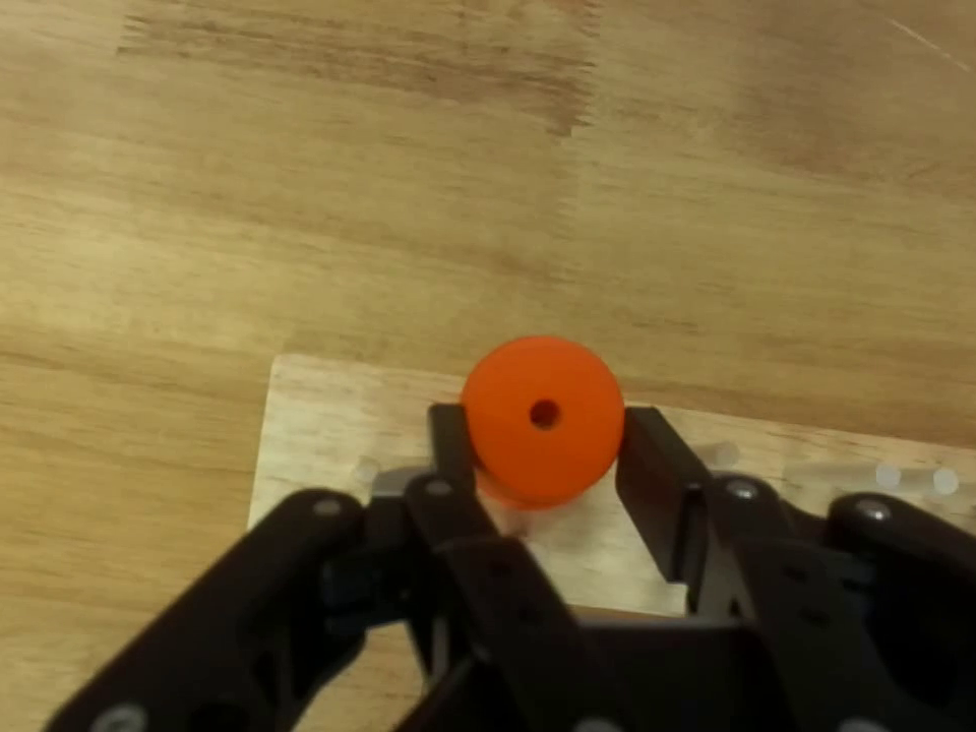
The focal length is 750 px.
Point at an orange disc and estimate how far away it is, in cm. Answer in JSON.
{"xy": [542, 392], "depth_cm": 16.2}
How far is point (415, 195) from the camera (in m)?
0.211
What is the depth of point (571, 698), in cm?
7.3
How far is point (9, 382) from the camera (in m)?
0.192
